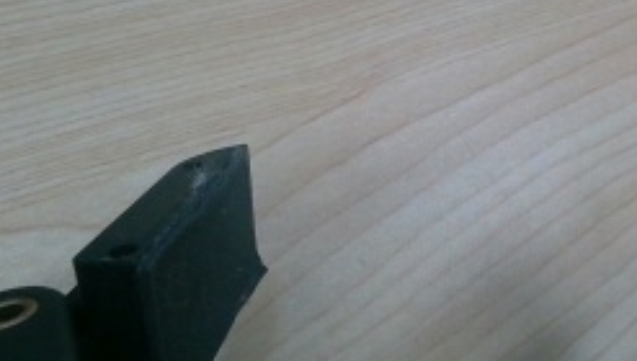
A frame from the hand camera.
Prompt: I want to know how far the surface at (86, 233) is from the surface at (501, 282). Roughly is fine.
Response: 9 cm

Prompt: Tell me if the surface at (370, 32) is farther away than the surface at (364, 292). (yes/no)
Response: yes

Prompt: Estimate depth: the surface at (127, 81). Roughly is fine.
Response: 14 cm

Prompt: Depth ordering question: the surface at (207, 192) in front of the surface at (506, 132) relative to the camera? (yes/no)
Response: yes

